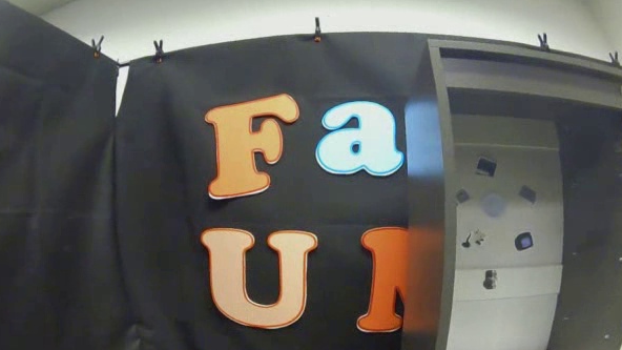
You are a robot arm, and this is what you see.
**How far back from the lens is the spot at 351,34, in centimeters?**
approximately 102.9 cm

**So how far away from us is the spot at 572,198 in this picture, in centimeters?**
approximately 58.5 cm

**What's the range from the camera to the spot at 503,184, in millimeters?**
approximately 661 mm

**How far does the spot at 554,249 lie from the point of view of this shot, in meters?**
approximately 0.608 m

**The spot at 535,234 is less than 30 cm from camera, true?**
no

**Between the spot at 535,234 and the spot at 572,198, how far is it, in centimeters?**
approximately 13.1 cm

